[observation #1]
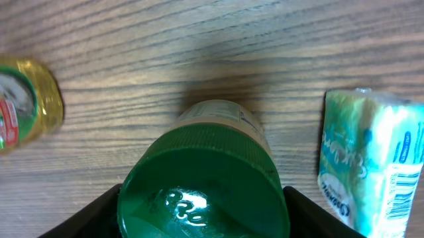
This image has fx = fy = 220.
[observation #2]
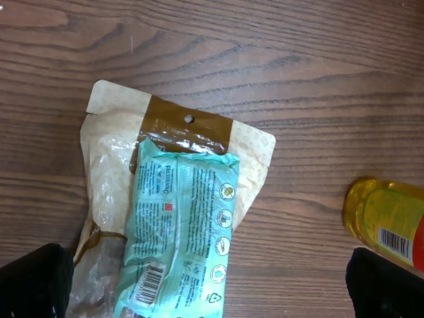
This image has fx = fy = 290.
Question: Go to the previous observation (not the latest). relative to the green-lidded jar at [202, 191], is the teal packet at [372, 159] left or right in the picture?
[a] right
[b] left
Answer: [a]

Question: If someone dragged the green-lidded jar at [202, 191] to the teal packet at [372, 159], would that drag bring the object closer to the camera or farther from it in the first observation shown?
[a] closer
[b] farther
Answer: [b]

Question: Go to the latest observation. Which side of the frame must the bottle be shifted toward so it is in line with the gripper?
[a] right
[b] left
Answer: [b]

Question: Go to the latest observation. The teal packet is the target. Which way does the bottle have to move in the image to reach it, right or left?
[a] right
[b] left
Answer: [b]

